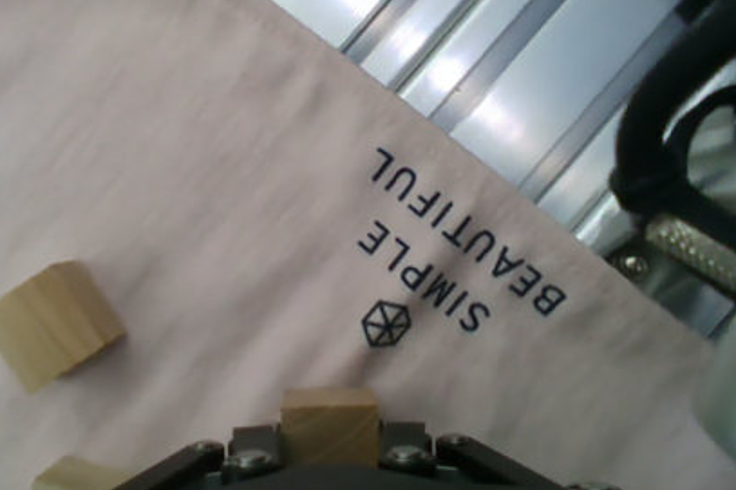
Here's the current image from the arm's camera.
Q: If someone slid the pink cloth seen at (122, 107) over to the blocks, would it travel up or down in the frame?
A: Down
Q: Is one of the blocks under 60 mm across? (yes/no)
A: Yes
Q: Should the pink cloth seen at (122, 107) go left or right if it is to be horizontally centred in this photo?
A: Right
